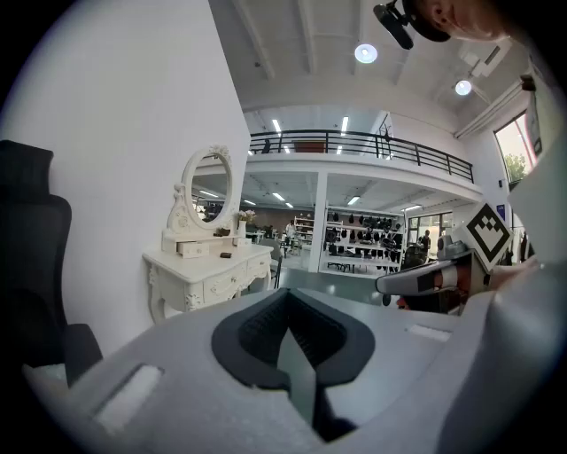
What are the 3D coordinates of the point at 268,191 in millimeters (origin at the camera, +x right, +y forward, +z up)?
(-650, 5206, 1284)

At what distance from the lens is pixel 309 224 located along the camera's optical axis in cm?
569.4

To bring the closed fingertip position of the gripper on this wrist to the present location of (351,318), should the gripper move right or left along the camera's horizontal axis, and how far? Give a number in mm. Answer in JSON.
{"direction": "right", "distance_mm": 25}

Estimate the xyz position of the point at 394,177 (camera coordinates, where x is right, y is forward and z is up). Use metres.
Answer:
(2.574, 2.539, 1.094)

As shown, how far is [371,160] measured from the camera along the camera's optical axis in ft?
8.51

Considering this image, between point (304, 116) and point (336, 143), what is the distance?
75.41 inches

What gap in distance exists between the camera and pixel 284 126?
4.42 meters

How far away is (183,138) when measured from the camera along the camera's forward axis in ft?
2.17

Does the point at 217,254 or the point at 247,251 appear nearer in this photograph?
the point at 217,254

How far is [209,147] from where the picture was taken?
85.3 centimetres

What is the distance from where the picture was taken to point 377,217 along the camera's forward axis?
3.02 meters

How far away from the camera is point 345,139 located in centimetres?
307.9

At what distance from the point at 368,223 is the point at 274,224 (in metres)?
4.12

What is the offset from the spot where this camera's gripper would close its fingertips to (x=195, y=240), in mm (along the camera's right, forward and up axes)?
(-561, 621, -49)

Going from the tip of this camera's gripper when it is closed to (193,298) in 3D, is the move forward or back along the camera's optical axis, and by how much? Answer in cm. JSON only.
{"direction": "forward", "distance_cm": 32.8}

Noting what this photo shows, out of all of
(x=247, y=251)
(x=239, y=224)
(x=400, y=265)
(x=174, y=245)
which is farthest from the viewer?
(x=400, y=265)

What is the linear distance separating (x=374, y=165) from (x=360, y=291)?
2.73m

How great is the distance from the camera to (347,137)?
3075mm

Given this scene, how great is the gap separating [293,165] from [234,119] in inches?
84.80

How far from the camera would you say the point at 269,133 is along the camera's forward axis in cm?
346.4

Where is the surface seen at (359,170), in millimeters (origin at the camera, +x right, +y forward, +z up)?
(1693, 2717, 1227)

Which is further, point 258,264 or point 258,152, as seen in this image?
point 258,152

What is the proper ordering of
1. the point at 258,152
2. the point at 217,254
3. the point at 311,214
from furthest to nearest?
the point at 311,214 → the point at 258,152 → the point at 217,254

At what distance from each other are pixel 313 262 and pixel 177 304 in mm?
2838

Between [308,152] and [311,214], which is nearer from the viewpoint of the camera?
[308,152]

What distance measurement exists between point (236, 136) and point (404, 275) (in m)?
1.57

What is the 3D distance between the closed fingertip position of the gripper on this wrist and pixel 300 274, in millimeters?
3025
